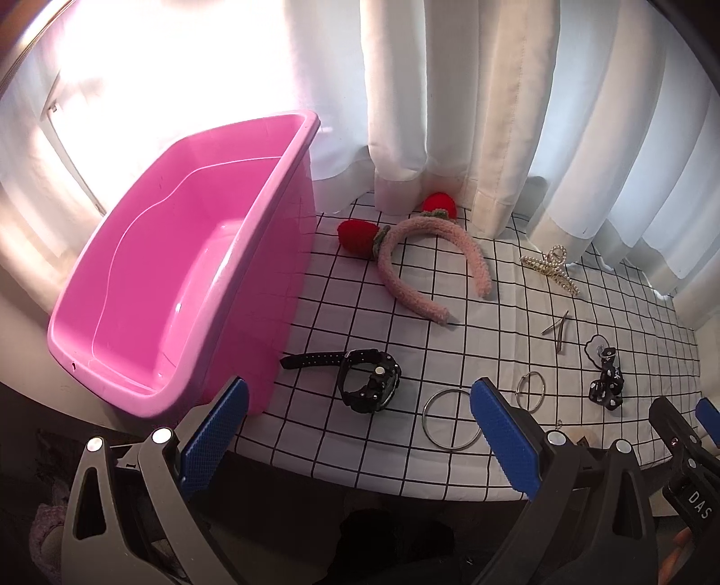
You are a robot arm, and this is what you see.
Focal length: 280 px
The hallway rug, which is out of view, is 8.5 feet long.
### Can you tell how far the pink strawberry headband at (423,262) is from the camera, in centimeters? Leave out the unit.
38.7

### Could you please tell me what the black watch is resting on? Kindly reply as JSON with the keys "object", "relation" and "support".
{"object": "black watch", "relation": "on", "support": "checked cloth"}

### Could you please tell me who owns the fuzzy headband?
I can't tell from a photo.

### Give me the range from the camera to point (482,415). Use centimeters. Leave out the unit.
9.6

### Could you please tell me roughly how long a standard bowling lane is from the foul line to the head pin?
It is about 60 feet, or roughly 18.3 metres, from the foul line to the head pin.

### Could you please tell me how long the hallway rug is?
The hallway rug is 8.5 feet long.

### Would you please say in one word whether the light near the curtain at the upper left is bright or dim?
Bright

